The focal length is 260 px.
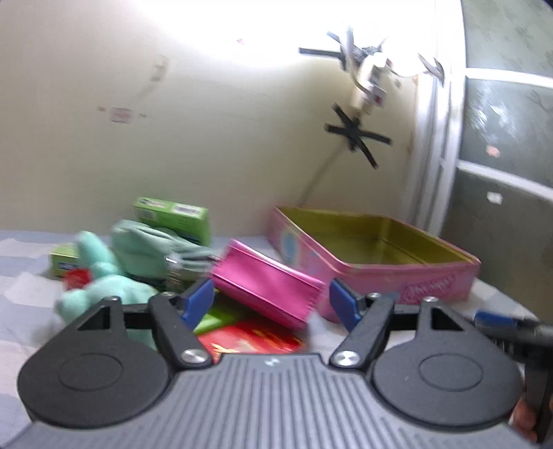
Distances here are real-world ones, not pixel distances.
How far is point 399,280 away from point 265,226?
1.026ft

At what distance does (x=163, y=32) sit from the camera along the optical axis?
0.324 m

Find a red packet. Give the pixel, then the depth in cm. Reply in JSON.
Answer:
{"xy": [252, 340], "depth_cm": 19.3}

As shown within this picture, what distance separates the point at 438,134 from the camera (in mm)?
605

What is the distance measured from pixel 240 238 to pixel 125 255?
31.6 cm

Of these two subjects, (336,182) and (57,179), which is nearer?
(57,179)

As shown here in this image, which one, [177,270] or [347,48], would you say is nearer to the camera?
[177,270]

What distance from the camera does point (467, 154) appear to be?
0.510 m

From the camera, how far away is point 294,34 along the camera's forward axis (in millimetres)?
422

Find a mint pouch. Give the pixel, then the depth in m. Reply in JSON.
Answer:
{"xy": [149, 250], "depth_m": 0.189}

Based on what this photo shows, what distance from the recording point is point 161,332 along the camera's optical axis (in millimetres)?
73

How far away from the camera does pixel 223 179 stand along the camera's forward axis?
0.461 meters

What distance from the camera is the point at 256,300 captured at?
0.211 metres

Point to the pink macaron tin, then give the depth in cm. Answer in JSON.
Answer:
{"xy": [397, 276], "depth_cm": 26.0}

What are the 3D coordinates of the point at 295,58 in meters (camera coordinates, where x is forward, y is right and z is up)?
(0.441, 0.052, 0.331)

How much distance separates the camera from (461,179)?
53.3 cm

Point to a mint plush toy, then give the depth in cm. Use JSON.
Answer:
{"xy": [100, 287], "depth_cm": 14.2}

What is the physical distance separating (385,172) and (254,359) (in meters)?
0.683

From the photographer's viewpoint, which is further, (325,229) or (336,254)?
(325,229)

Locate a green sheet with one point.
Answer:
(211, 319)

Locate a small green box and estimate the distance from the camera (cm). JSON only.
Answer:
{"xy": [64, 264], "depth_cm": 23.1}

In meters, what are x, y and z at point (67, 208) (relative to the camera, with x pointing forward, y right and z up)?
(0.346, -0.349, 0.028)

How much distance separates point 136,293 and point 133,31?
42.6 centimetres
